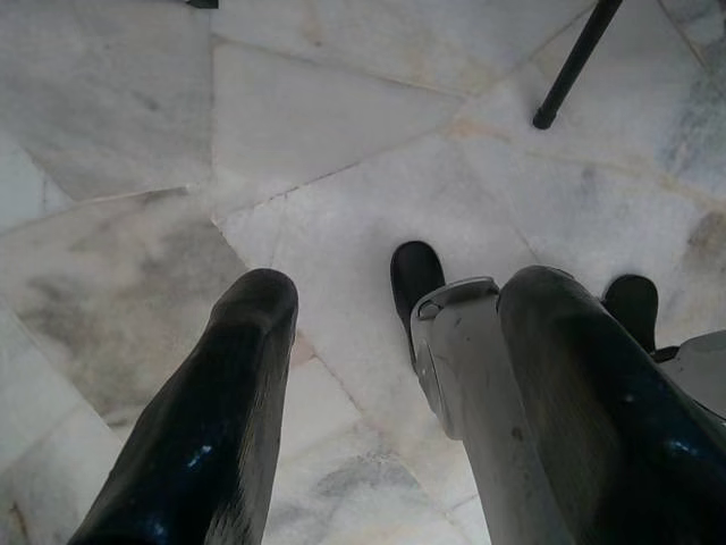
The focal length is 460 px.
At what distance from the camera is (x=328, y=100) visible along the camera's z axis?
598 millimetres

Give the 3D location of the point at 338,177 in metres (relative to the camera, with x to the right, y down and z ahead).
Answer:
(-0.040, -0.133, 0.608)

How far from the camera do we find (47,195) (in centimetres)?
61.6

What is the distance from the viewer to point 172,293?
0.629 metres

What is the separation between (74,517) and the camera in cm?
68.0

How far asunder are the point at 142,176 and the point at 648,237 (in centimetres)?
67.9

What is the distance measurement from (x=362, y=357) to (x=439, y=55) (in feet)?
1.342

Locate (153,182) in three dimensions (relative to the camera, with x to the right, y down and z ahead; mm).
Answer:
(-287, -129, 610)

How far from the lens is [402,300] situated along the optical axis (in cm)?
59.8

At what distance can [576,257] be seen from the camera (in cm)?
61.8

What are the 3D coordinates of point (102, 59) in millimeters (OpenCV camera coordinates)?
(-349, -287, 594)

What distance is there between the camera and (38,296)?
63.5cm

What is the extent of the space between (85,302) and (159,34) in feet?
1.220

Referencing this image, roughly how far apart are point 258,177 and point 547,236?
39.2cm

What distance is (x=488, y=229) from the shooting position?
0.615 m

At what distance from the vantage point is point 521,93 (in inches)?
23.41

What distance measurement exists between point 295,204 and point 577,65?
1.211 feet

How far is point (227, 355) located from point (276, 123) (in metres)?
0.584
